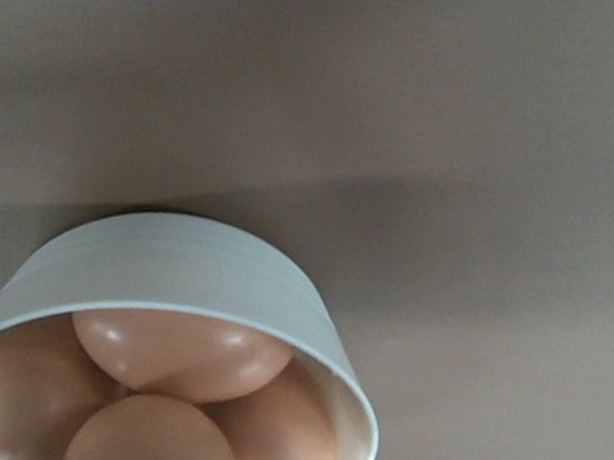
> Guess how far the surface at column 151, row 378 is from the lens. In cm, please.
15.4 centimeters
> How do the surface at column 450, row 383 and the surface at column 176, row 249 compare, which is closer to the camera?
the surface at column 176, row 249
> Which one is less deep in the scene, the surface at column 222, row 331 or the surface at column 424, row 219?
the surface at column 222, row 331
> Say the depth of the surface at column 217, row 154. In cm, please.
16.3 centimeters
